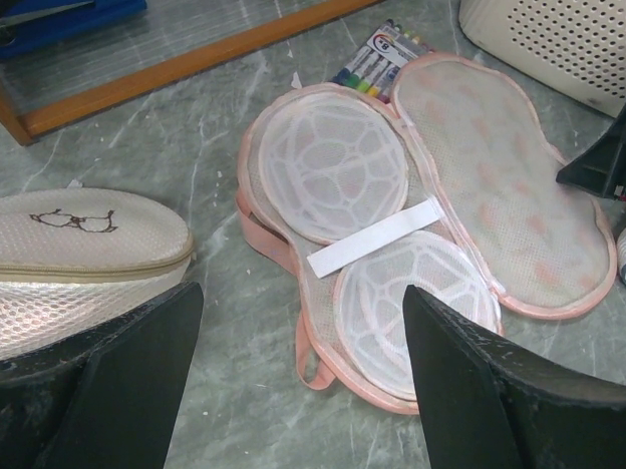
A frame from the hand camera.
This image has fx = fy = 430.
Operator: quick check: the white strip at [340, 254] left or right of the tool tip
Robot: Right.
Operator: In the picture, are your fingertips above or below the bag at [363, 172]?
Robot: Below.
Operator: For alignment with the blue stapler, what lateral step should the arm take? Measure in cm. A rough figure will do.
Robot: Left 26 cm.
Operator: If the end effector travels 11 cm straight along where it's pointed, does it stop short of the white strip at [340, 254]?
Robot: Yes.
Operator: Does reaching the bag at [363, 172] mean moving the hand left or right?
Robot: Right.
